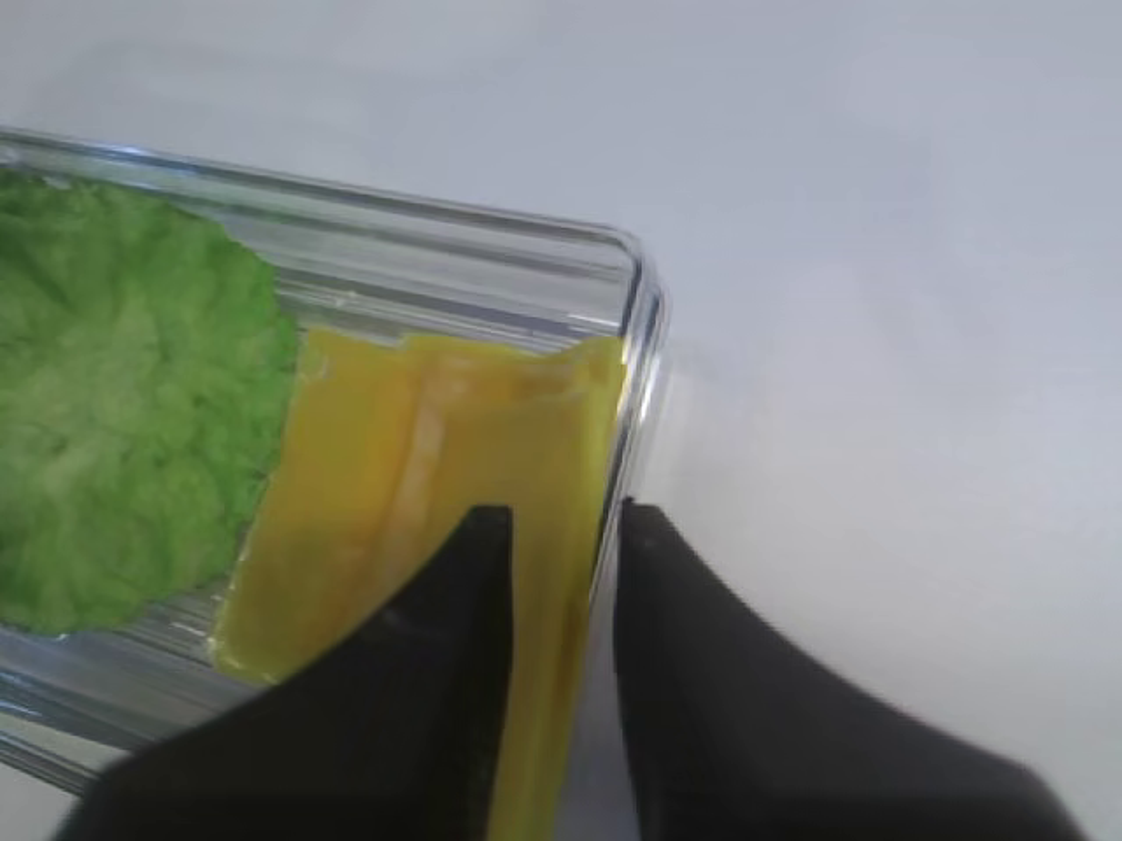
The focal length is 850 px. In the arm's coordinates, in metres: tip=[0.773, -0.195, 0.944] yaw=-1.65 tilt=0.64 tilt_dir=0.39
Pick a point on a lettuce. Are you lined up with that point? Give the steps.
Lettuce: at (149, 340)
Spot straight below the gripper: (692, 596)
Offset right in the picture ≈ -0.137 m
Offset up in the picture ≈ 0.064 m
Picture right, in the arm's axes = (cos(yaw), sin(yaw)) = (cos(-1.65), sin(-1.65)) = (-0.079, -0.997)
Picture up, in the arm's axes = (-sin(yaw), cos(yaw)) = (0.997, -0.079)
Move = offset right * picture right + offset up * picture up = -0.137 * (-0.079, -0.997) + 0.064 * (0.997, -0.079) = (0.075, 0.132) m
Goal = tip + move = (0.773, -0.195) + (0.075, 0.132) = (0.848, -0.063) m
Distance to move = sqrt(0.075^2 + 0.132^2) = 0.152 m
Lined up (within 0.02 m)? 0.152 >= 0.02, so no
